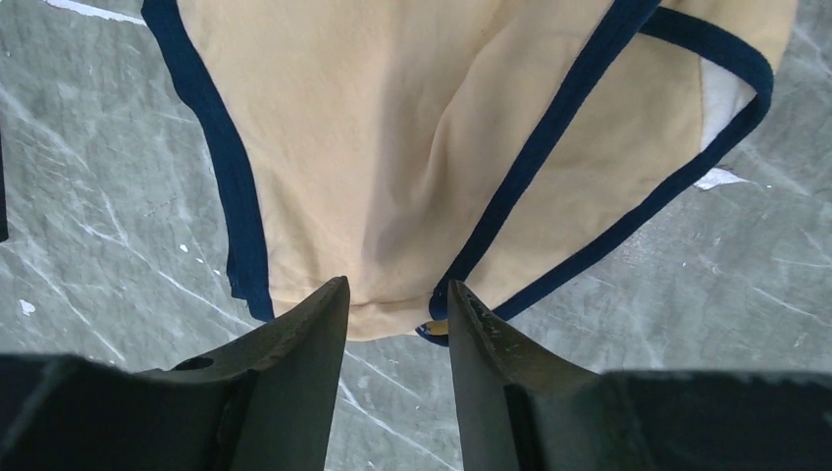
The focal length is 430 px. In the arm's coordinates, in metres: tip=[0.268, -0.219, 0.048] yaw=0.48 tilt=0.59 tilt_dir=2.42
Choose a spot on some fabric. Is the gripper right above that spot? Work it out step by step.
Fabric: at (454, 139)
Where the gripper would land: (415, 260)
Offset right in the picture ≈ 0.016 m
Offset up in the picture ≈ 0.049 m
Picture right, in the arm's axes = (cos(yaw), sin(yaw)) = (cos(0.48), sin(0.48)) = (0.887, 0.462)
Picture up, in the arm's axes = (-sin(yaw), cos(yaw)) = (-0.462, 0.887)
Move = offset right × picture right + offset up × picture up = 0.016 × (0.887, 0.462) + 0.049 × (-0.462, 0.887) = (-0.008, 0.051) m
Goal = tip + move = (0.268, -0.219) + (-0.008, 0.051) = (0.260, -0.168) m
Length of the move = √((-0.008)² + 0.051²) = 0.052 m
Lined up (within 0.02 m)? 0.052 ≥ 0.02, so no
